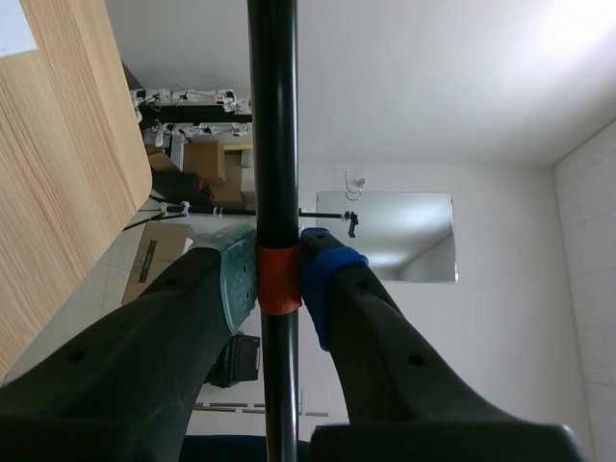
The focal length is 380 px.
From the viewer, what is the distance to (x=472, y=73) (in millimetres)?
1714

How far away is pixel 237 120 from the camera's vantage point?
6.025 ft

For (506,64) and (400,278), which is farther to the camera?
(400,278)

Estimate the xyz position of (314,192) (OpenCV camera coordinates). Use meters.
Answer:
(0.000, -0.263, 2.692)

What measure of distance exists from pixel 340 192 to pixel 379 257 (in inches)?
21.03

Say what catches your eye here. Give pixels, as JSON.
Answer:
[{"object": "orange band", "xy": [278, 278]}]

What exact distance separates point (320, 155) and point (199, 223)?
933mm

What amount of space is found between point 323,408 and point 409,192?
1504 millimetres

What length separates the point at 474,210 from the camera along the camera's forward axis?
254.2 cm

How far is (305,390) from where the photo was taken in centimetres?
228.3

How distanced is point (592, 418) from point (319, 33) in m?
2.54

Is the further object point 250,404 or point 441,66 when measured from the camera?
point 250,404

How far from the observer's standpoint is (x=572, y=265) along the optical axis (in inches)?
91.69

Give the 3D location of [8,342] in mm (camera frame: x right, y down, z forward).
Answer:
(-295, 109, 358)

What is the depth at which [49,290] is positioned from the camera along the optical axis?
410mm

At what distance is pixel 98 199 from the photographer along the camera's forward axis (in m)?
0.49

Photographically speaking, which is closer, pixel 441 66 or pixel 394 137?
pixel 441 66

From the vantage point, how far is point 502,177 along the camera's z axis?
2575 mm
